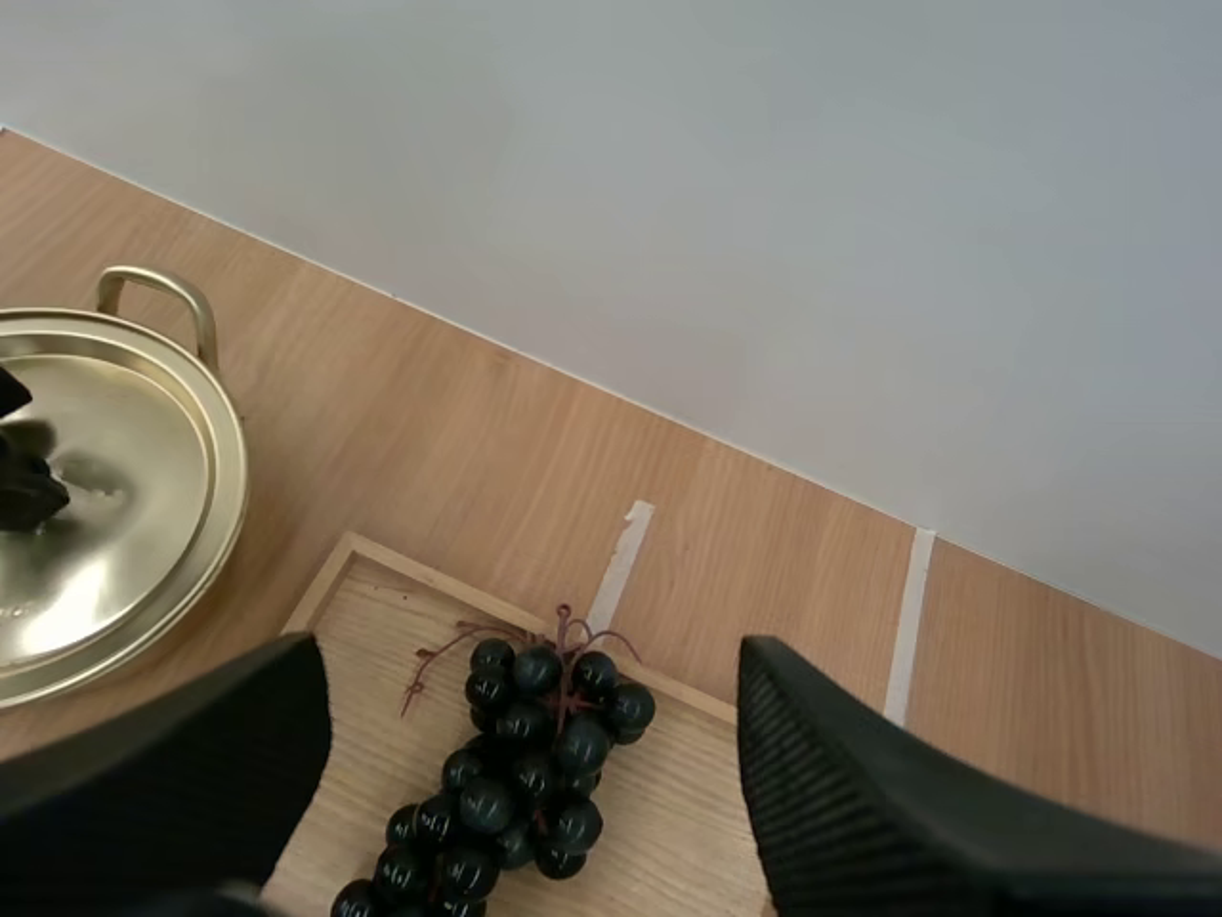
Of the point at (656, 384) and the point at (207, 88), the point at (656, 384) is lower.
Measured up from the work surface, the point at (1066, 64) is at 26 cm.
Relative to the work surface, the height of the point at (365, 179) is 9 cm.
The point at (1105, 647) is 0 cm above the work surface.
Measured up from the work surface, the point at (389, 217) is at 7 cm.
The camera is 37 cm above the work surface.
